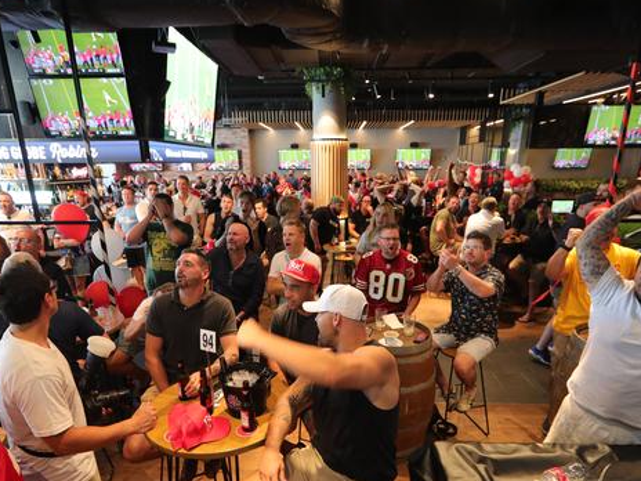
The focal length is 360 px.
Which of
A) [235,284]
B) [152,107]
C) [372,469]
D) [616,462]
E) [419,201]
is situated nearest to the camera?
[616,462]

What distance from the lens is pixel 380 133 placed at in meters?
18.4

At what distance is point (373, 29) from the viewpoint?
12.7ft

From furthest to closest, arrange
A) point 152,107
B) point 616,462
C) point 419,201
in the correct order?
1. point 419,201
2. point 152,107
3. point 616,462

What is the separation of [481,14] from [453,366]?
3.55 metres

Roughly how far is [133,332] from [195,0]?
117 inches

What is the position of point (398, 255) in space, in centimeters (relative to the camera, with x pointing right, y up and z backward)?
(75, -14, -350)

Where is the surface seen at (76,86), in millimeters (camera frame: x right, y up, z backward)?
(-1822, 1150, -2666)

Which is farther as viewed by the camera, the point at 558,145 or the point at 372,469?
the point at 558,145

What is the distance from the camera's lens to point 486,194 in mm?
9023

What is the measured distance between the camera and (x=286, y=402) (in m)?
2.03

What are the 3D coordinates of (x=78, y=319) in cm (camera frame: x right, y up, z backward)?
(-171, -56, -254)

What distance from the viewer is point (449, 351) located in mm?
3382

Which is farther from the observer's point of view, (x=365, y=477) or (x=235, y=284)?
(x=235, y=284)

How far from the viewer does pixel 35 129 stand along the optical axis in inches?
200

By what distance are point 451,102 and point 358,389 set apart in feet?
47.5

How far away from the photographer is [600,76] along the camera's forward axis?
7354 millimetres

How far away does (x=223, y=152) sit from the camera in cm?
1782

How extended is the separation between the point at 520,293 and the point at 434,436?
3.51m

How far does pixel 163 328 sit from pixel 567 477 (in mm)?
2477

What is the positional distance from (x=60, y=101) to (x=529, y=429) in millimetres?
6066

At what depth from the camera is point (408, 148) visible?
60.5 feet

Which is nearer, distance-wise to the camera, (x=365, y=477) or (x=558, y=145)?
(x=365, y=477)
